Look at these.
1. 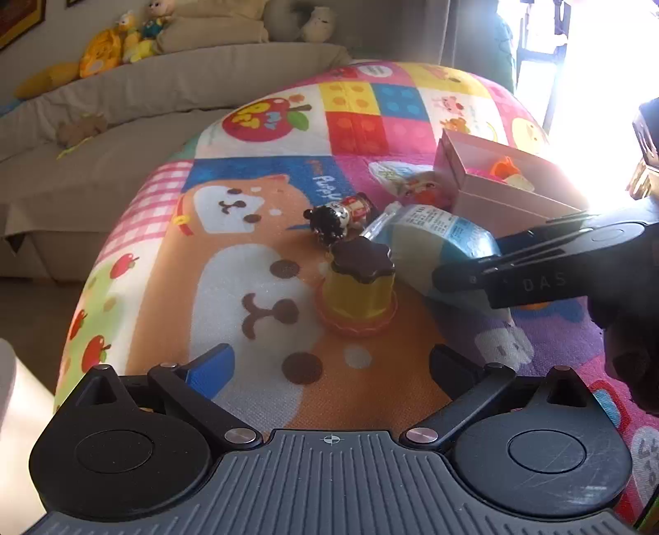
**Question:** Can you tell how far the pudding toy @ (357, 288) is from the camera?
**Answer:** 6.9 in.

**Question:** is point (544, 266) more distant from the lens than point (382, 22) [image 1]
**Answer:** No.

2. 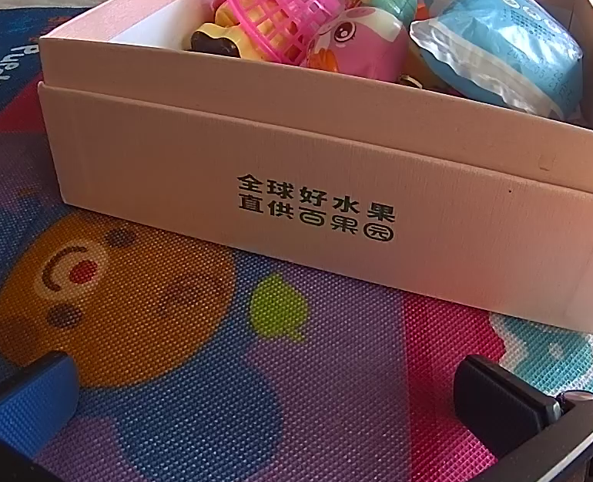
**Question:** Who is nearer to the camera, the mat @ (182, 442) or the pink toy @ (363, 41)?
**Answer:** The mat.

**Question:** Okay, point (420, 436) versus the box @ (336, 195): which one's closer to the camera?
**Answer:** Point (420, 436).

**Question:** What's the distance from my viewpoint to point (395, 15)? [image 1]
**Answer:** 37.0 in.

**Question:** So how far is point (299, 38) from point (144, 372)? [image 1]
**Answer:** 52.4 in.

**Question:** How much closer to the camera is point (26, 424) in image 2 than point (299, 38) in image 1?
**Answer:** 35.8 in.

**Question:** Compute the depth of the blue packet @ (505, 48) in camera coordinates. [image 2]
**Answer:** 7.5 in.

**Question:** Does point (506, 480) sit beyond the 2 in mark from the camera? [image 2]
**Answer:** Yes.

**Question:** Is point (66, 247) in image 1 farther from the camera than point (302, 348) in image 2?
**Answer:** Yes.

